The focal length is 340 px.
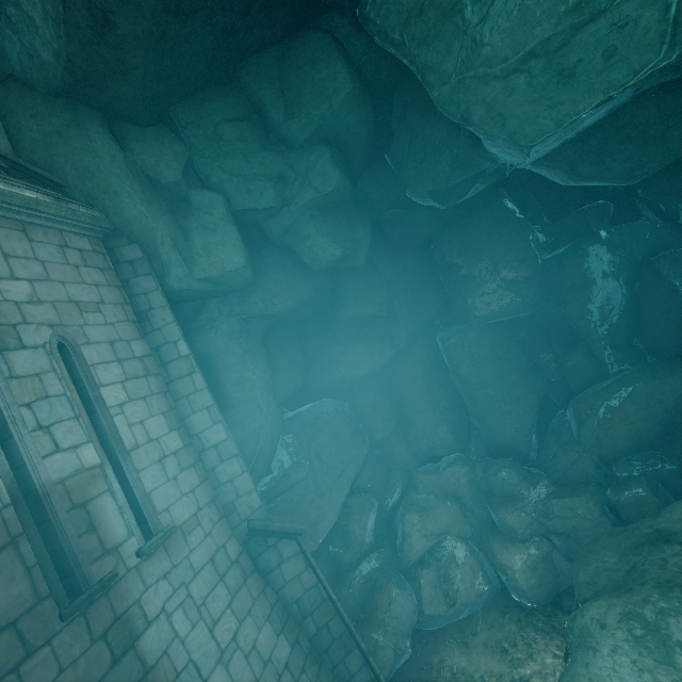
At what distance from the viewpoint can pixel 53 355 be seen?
14.6 ft

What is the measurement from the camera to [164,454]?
5.24 metres

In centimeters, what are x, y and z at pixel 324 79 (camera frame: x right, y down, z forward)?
(-32, -510, 664)

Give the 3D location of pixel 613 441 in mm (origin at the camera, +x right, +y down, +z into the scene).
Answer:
(9188, 3398, 11508)

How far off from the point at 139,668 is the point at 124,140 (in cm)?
796

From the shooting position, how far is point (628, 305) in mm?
11703

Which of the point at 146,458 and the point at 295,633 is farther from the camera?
the point at 295,633

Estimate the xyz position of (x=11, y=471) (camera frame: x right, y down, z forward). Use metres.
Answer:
(-3.46, 1.37, 3.58)

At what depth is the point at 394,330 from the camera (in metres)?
12.4

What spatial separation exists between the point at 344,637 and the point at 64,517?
505 centimetres

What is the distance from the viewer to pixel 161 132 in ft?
21.6

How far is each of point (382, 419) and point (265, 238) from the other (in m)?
8.13

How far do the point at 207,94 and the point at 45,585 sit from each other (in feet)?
26.5

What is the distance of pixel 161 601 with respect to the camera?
4.25 meters

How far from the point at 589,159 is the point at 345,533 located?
12726 mm

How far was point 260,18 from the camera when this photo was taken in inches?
244

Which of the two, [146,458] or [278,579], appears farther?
[278,579]

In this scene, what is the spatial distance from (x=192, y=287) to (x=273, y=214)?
8.05 ft

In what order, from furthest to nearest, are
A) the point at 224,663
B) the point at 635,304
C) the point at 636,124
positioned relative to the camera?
the point at 635,304
the point at 636,124
the point at 224,663

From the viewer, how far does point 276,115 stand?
7035 millimetres

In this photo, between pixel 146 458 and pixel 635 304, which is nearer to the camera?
pixel 146 458

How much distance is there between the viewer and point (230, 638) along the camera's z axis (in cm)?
472

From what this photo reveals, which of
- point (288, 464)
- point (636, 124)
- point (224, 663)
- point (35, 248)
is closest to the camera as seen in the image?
point (224, 663)
